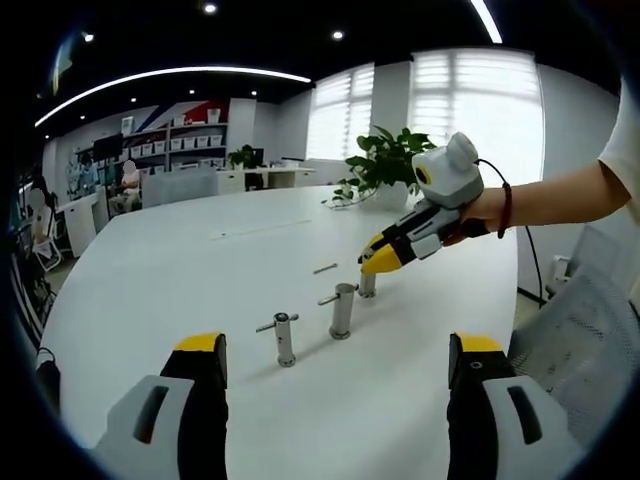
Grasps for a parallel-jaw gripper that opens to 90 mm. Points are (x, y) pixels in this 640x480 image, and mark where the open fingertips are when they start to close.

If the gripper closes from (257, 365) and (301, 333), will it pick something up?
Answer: Yes

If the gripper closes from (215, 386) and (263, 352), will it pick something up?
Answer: No

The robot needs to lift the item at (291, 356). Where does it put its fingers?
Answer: [[267, 322], [290, 365]]

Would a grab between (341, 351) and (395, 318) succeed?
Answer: No

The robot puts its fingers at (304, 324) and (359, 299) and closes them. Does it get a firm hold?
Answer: Yes

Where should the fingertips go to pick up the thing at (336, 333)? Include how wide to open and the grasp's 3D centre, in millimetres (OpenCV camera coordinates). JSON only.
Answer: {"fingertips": [[309, 320], [360, 304]], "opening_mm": 64, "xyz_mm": [3, 73, 217]}

